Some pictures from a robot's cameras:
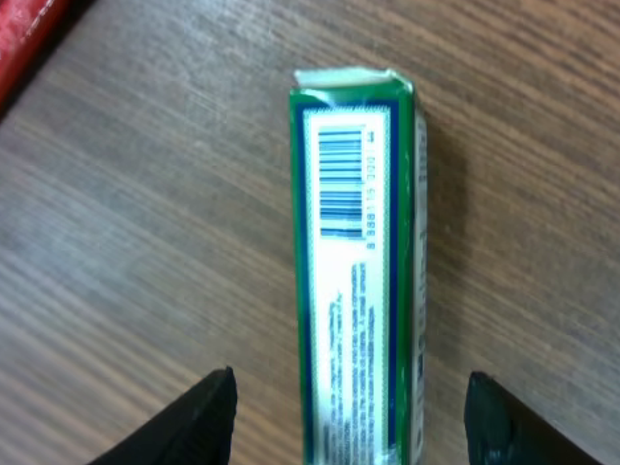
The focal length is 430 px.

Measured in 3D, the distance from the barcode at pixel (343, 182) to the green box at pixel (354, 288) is 0.022 m.
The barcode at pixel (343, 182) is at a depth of 0.086 m.
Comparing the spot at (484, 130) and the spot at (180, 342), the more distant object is the spot at (180, 342).
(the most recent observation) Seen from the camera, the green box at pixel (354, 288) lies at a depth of 0.089 m.
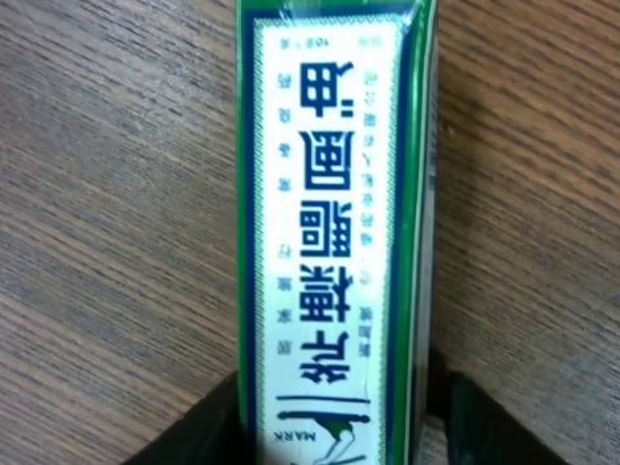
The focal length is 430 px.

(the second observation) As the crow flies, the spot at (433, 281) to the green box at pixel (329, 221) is 0.037 m.
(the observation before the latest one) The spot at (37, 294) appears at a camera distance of 0.153 m.
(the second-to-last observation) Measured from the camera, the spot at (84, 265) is 0.146 m away.
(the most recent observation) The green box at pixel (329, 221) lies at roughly 0.070 m from the camera.
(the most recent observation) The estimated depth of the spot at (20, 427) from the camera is 0.110 m.
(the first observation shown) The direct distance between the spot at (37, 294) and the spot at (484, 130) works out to 0.151 m.
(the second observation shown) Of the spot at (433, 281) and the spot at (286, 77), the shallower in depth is the spot at (286, 77).
